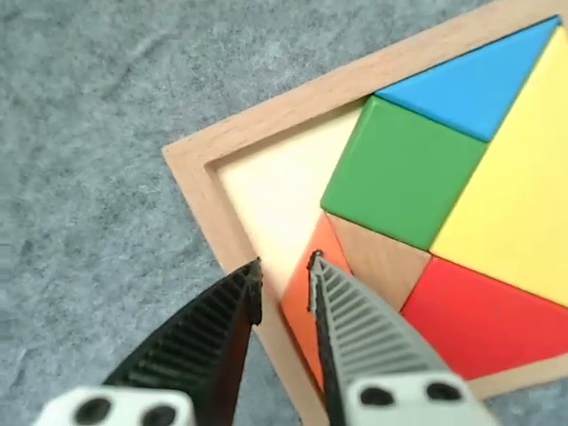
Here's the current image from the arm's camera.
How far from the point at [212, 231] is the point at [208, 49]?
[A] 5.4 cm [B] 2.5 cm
A
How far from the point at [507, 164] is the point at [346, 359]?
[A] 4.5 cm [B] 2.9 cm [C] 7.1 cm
C
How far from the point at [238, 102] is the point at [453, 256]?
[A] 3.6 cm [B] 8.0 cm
B
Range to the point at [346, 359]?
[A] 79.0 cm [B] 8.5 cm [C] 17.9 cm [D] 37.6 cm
B
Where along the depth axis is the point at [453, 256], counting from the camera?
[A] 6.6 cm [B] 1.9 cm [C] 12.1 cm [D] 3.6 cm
C
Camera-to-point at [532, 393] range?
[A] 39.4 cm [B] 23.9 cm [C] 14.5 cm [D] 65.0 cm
C
